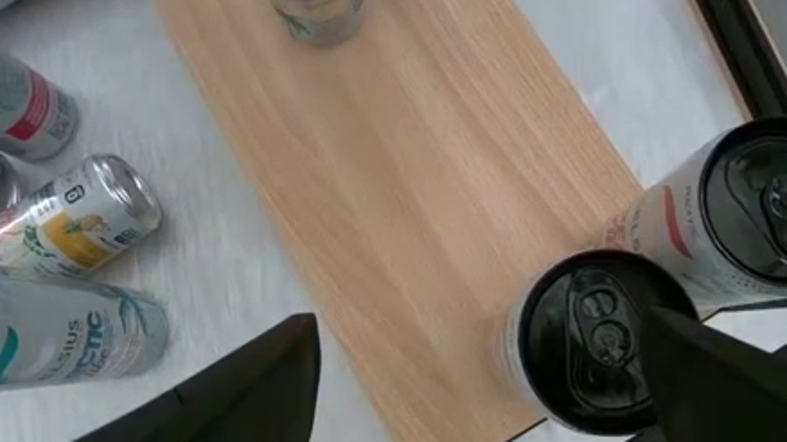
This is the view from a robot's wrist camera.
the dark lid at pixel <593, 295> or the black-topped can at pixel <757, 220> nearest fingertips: The dark lid
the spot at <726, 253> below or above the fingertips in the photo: Above
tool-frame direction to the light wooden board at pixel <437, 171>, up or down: Down
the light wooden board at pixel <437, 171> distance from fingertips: 24 cm
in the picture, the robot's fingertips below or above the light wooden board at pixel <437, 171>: Below
